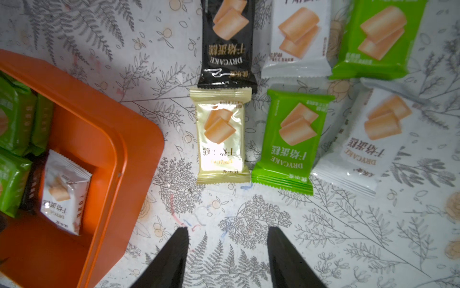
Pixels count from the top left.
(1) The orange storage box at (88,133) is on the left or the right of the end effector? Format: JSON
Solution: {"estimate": "left"}
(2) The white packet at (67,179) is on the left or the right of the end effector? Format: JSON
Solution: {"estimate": "left"}
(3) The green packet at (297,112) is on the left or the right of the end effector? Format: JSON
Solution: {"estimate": "right"}
